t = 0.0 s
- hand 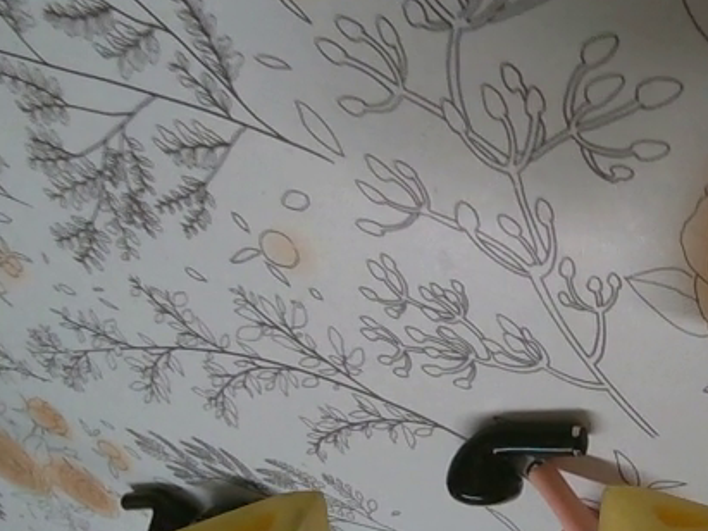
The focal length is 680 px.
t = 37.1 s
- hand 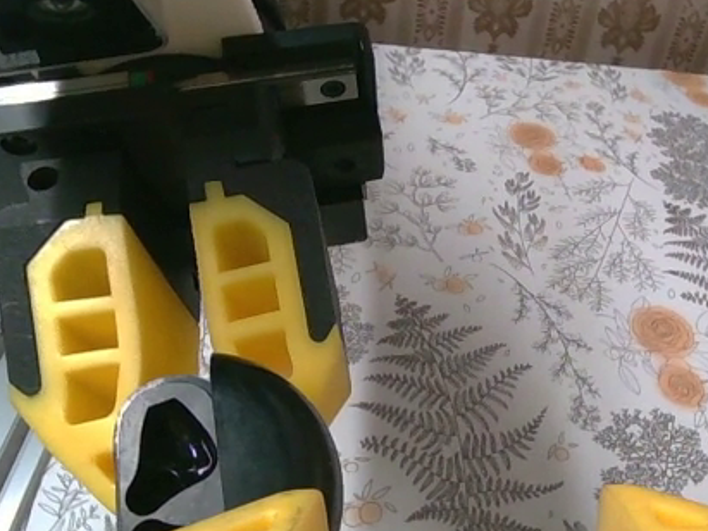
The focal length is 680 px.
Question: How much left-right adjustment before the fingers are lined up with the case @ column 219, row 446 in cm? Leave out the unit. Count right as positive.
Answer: -4.0

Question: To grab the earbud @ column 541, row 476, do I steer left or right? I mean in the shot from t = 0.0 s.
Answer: right

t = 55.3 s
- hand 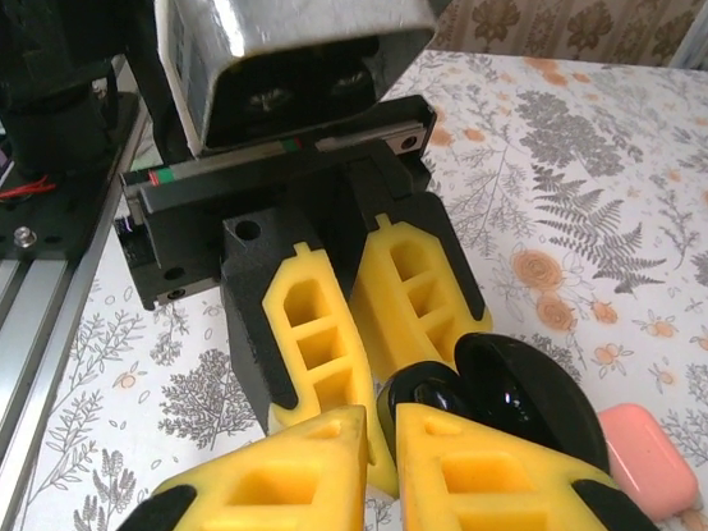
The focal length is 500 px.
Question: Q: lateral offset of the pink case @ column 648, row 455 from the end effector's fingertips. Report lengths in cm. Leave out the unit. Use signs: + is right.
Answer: 15.1

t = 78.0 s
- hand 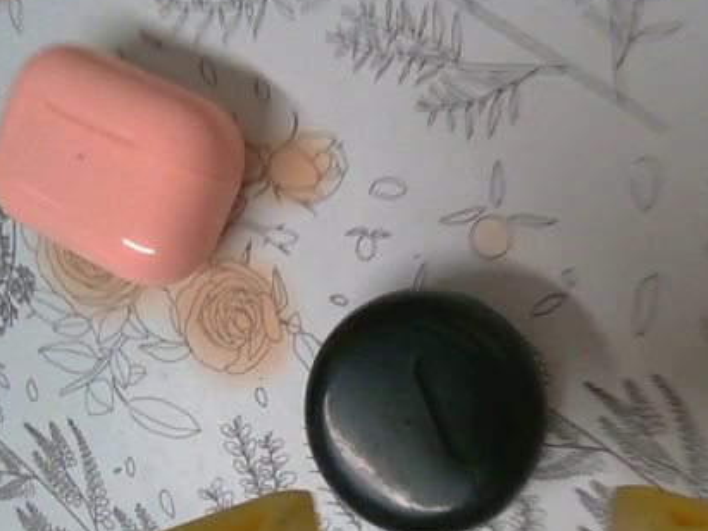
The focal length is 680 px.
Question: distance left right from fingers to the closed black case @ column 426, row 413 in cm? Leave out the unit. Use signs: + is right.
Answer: -0.7

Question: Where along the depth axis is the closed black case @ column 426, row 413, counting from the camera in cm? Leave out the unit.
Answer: 12.7

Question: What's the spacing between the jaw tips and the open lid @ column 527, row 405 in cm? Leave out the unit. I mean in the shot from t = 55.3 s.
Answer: 3.0

